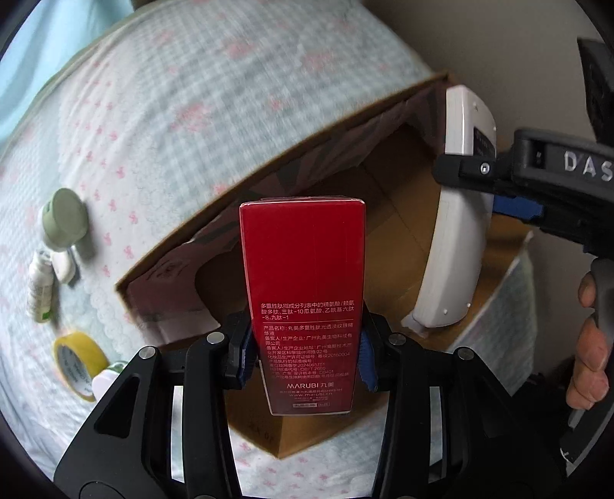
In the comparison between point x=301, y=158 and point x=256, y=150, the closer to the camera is point x=301, y=158.
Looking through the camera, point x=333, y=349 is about 8.8 centimetres away.
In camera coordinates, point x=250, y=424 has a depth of 13.1 centimetres.
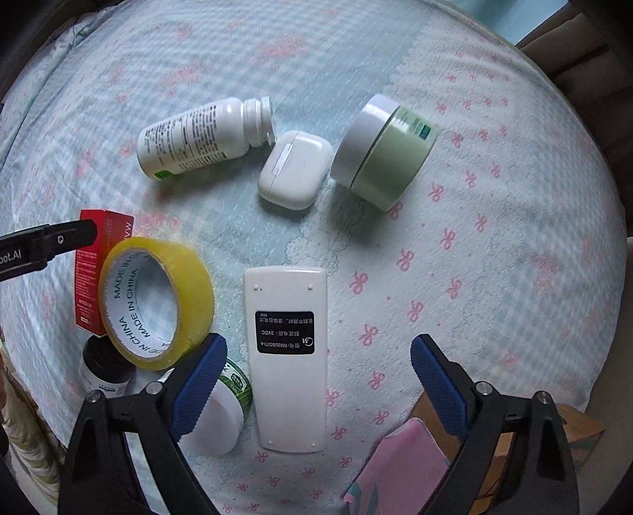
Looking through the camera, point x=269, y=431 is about 16.3 centimetres away.
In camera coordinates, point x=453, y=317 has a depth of 17.1 centimetres.
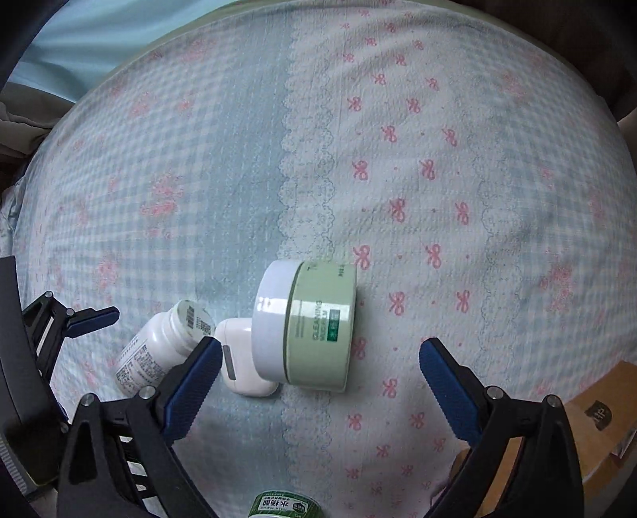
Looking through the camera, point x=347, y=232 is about 15.8 centimetres away.
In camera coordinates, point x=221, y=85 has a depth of 17.1 centimetres.
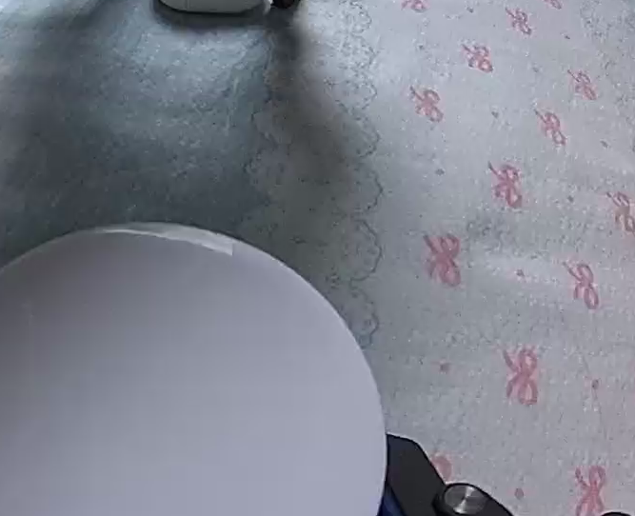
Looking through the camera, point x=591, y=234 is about 17.3 centimetres away.
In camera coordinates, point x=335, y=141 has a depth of 17.3 centimetres.
